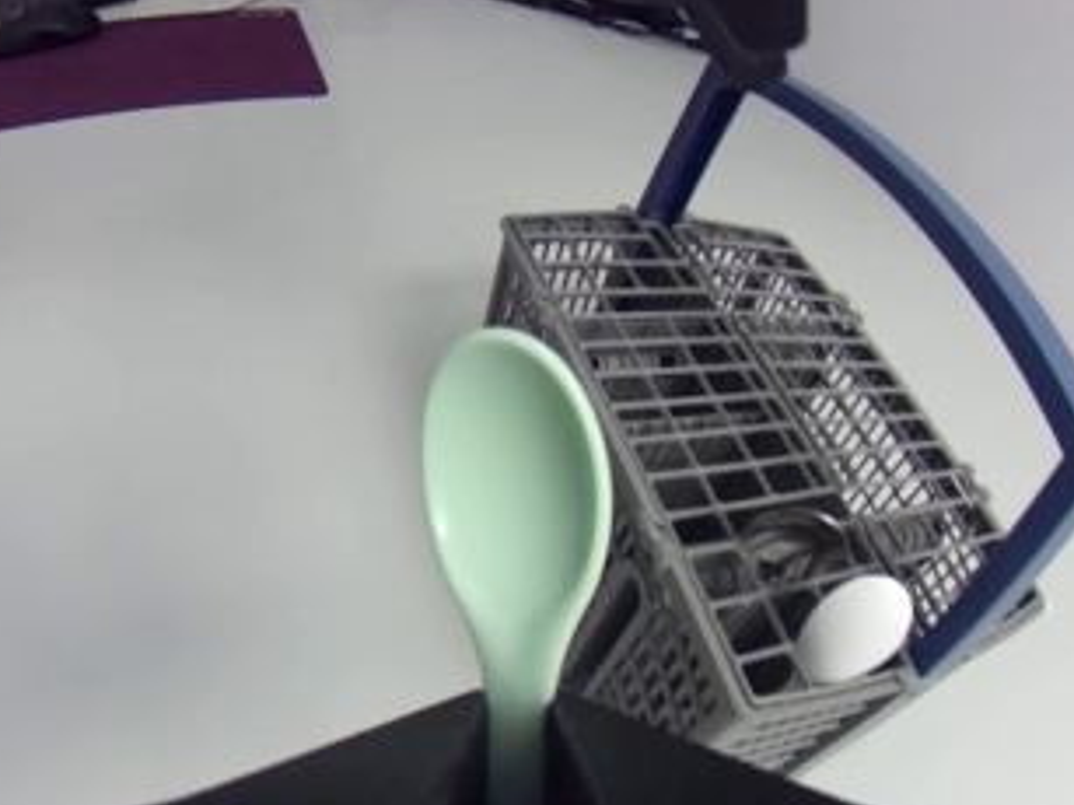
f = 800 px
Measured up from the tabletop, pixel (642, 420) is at 116 mm.
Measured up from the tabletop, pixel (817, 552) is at 121 mm.
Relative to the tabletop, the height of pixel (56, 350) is 0 mm.
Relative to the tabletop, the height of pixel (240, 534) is 0 mm.
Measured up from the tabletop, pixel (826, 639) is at 132 mm.
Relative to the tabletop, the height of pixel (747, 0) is 263 mm.
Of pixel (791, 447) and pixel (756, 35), pixel (756, 35) is higher.
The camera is 288 mm above the tabletop.
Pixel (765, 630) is 116 mm above the tabletop.
